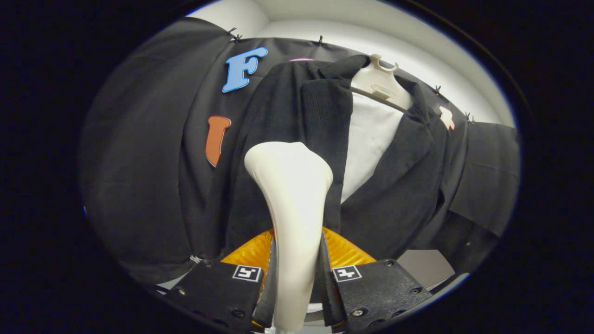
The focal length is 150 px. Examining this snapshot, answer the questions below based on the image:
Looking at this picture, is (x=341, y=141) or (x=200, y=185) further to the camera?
(x=200, y=185)

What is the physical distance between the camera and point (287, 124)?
188 millimetres

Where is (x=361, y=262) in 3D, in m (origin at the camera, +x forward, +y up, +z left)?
(0.075, -0.065, -0.038)

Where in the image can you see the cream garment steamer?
(289,186)

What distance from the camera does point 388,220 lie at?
0.588ft

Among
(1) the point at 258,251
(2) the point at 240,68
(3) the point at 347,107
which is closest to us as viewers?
(1) the point at 258,251

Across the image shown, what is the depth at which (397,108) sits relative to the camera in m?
0.185

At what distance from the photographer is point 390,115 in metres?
0.180

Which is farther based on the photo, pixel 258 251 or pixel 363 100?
pixel 363 100

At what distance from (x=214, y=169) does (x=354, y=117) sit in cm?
78.0

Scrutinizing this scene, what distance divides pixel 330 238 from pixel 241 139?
187 mm

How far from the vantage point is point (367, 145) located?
0.599 ft

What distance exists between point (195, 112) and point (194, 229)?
0.902m

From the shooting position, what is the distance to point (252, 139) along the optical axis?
19.3 cm

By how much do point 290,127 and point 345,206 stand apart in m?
0.137

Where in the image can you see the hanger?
(380,83)

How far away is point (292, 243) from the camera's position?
10.3cm

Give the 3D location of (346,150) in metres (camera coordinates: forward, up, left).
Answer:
(0.179, 0.031, -0.056)

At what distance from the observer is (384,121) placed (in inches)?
7.11
